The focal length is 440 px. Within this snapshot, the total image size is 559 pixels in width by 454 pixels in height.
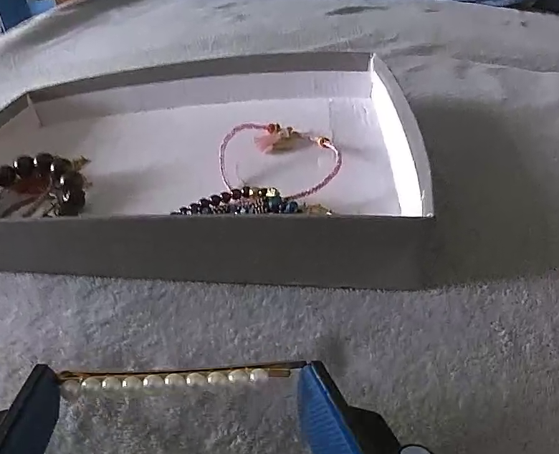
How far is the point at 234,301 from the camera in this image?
0.174 meters

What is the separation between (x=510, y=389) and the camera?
134 millimetres

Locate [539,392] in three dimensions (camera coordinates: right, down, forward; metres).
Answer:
(0.097, 0.055, 0.131)

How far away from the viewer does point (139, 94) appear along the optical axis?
32.6 centimetres

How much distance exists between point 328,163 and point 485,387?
15.1 cm

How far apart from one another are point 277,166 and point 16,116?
23.3cm

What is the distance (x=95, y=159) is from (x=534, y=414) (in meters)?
0.286

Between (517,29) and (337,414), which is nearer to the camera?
(337,414)

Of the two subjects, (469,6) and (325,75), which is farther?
(469,6)

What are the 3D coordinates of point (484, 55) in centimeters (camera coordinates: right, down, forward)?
(24.0, -19.1, 43.2)

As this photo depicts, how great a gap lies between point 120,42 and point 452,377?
1.985ft

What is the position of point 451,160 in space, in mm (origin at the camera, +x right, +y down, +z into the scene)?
(106, -41, 253)

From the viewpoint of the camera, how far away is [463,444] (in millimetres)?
120

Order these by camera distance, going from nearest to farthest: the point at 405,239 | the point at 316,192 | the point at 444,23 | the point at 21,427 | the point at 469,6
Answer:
the point at 21,427 < the point at 405,239 < the point at 316,192 < the point at 444,23 < the point at 469,6

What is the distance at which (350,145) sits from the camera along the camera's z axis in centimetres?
26.4

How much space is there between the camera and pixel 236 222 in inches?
6.26

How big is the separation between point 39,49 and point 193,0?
333mm

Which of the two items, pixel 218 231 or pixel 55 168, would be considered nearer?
pixel 218 231

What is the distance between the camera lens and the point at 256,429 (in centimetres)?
12.9

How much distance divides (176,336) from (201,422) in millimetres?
39

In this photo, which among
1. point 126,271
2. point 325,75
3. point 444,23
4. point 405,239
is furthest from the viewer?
point 444,23

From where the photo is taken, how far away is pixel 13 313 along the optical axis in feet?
0.563

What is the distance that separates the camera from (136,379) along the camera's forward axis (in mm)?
107
